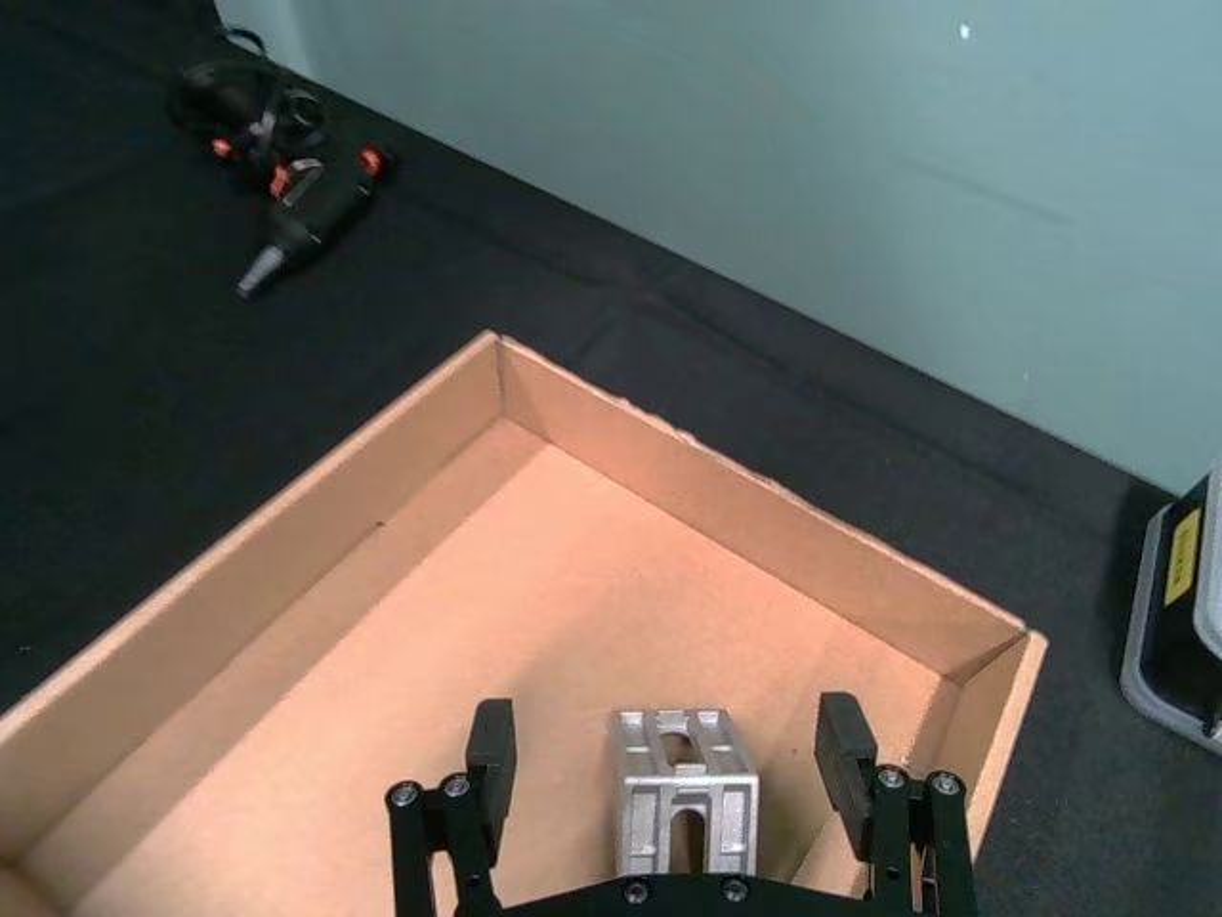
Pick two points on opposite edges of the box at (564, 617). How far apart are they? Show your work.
Actual size ~ 23.7 cm
Edge pixels: (101, 639), (978, 598)
Size in the image = sqrt((978 - 101)**2 + (639 - 598)**2) = 878 px
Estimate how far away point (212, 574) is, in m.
0.204
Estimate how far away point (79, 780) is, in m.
0.195
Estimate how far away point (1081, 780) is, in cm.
22.5
